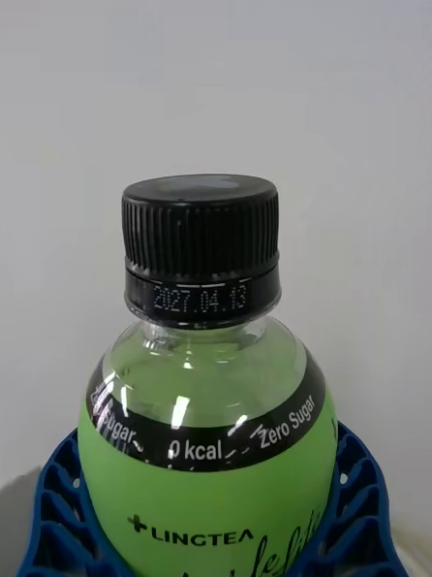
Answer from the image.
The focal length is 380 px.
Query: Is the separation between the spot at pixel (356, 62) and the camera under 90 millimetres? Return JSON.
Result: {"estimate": false}
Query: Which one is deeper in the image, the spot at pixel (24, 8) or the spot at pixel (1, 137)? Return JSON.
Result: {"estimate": "spot at pixel (1, 137)"}
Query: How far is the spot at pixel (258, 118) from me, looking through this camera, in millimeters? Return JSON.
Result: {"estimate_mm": 241}
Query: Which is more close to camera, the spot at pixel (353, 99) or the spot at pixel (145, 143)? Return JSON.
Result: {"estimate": "spot at pixel (353, 99)"}
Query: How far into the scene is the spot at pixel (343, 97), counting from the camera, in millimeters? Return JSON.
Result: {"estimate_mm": 223}
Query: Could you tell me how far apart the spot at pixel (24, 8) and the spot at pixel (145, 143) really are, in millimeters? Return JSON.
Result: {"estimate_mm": 128}
